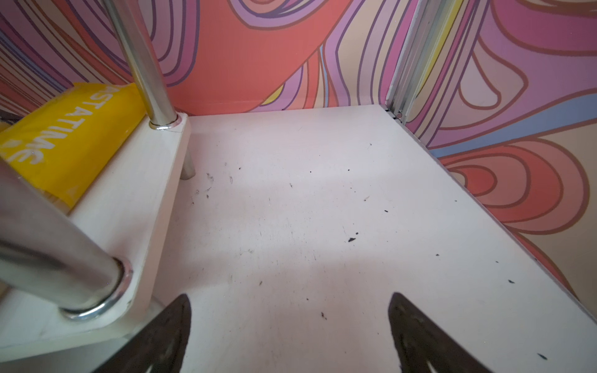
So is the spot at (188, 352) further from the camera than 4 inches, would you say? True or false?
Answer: true
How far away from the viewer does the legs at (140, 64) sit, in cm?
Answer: 18.7 centimetres from the camera.
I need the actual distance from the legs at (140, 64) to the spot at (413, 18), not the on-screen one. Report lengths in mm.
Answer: Just about 447 millimetres.
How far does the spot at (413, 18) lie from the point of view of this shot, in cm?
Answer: Its depth is about 38.0 centimetres.
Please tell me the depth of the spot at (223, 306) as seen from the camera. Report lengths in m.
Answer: 0.174 metres or so.
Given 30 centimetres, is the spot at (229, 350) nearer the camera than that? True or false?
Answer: true
